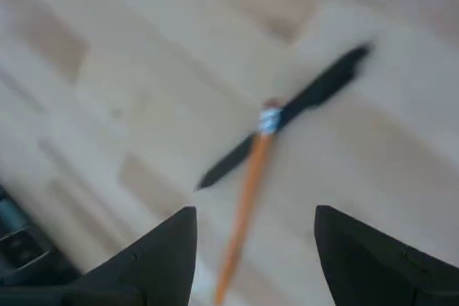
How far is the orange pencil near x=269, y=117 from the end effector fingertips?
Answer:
9.3 cm.
